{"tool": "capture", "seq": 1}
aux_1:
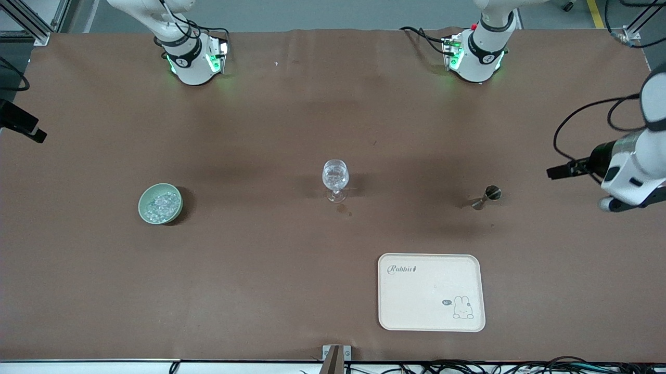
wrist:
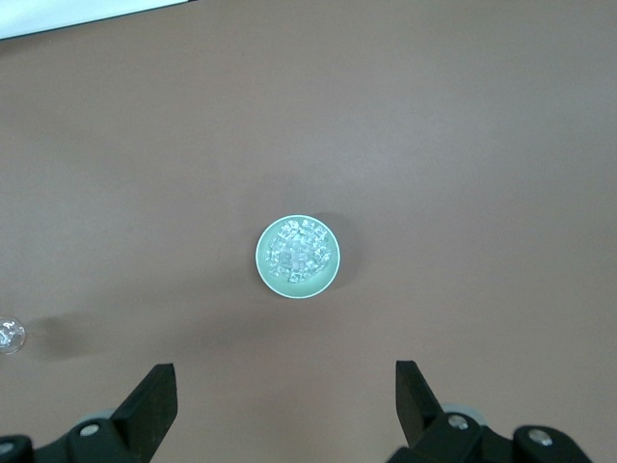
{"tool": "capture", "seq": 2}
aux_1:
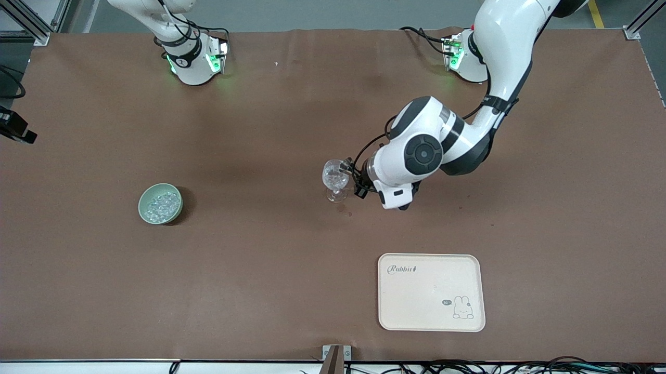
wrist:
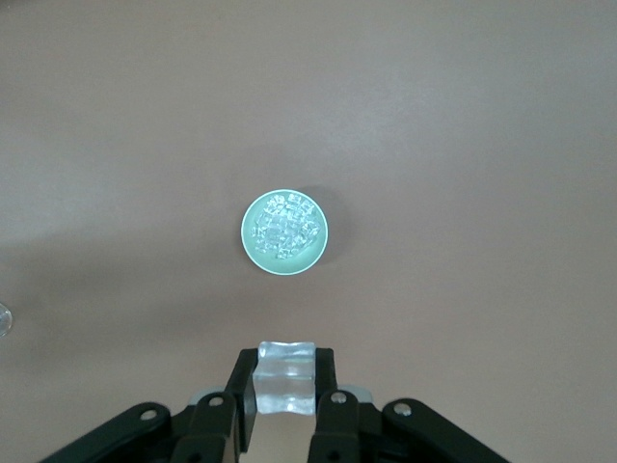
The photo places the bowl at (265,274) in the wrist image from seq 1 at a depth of 625 mm.
